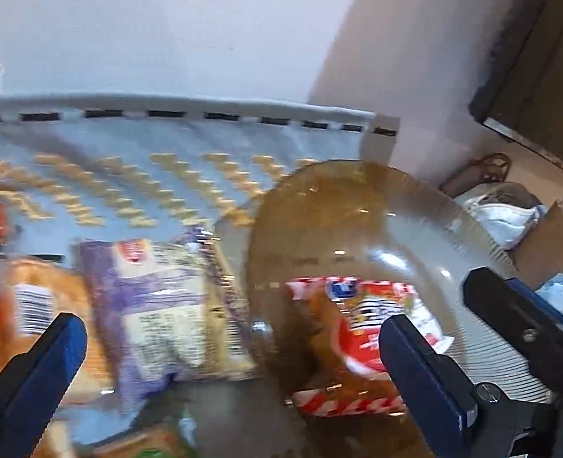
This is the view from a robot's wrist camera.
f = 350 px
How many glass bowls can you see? I can see one glass bowl.
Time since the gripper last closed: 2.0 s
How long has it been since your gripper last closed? It has been 2.0 s since my gripper last closed.
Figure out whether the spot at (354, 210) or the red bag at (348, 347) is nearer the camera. red bag
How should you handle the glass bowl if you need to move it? I should grip it gently but securely and keep it level, since glass can break if it's dropped or knocked.
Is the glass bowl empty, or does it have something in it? The glass bowl has a packet in it.
